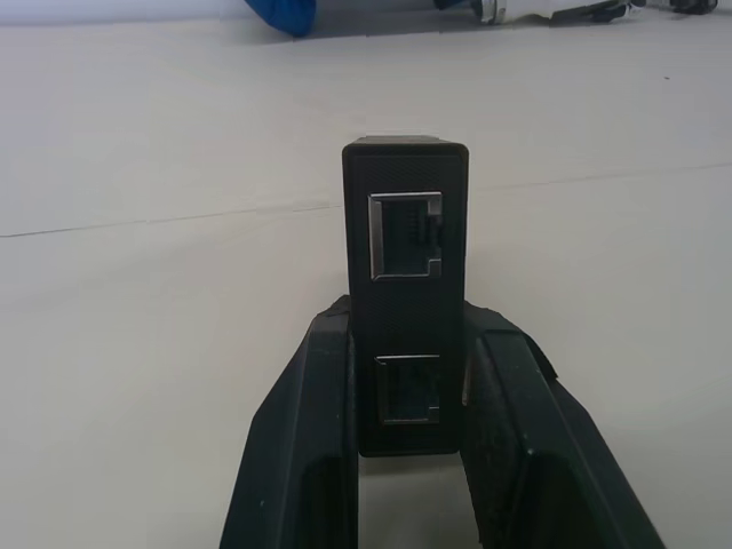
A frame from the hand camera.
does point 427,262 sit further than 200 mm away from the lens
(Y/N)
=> N
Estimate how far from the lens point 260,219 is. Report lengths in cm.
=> 18.3 cm from the camera.
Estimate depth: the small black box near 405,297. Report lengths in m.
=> About 0.079 m.
